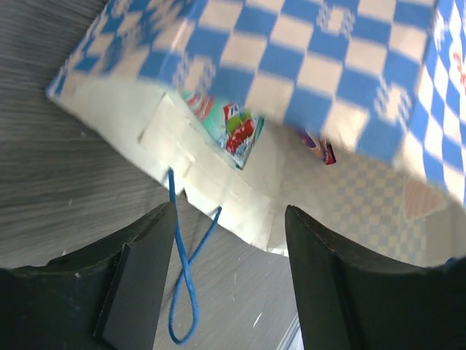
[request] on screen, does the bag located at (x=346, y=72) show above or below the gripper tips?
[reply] above
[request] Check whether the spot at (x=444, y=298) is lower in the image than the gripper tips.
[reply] yes
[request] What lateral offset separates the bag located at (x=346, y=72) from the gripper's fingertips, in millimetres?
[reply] right by 44 millimetres
